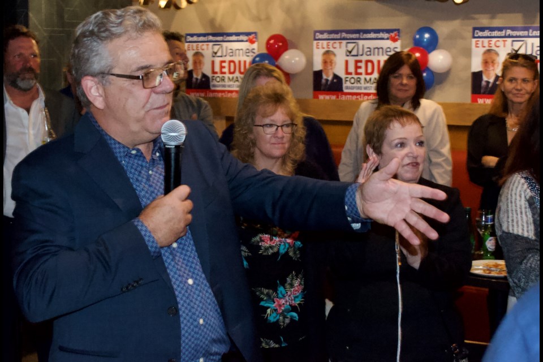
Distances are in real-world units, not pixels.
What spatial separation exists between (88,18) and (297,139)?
5.56 ft

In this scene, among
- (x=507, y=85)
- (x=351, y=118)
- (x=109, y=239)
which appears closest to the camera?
(x=109, y=239)

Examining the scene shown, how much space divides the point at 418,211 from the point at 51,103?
3.06 meters

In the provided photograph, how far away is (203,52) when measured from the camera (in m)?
8.83

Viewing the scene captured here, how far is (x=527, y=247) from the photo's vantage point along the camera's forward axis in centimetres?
219

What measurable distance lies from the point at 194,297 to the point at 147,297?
0.14 meters

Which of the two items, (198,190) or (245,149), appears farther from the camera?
(245,149)

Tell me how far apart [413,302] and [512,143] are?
78 cm

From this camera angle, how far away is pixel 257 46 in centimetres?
862

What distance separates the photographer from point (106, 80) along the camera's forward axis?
1860 mm

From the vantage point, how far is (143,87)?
184cm

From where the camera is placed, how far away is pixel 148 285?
1723 millimetres

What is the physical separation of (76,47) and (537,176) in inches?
62.8

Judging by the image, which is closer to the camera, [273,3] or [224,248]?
[224,248]

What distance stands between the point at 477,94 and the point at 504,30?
754 millimetres

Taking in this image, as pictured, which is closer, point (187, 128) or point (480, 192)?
point (187, 128)

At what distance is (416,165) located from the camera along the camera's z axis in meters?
2.86

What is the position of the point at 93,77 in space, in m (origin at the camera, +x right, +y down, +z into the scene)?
(-0.53, -0.31, 1.88)

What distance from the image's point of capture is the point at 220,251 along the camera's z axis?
74.4 inches

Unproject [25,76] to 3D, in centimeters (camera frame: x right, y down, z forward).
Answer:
(-153, -65, 390)

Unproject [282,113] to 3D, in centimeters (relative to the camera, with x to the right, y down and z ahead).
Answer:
(6, -36, 338)

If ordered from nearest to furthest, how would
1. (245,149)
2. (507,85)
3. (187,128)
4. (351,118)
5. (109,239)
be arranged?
(109,239), (187,128), (245,149), (507,85), (351,118)

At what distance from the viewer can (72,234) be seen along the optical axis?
5.55 feet
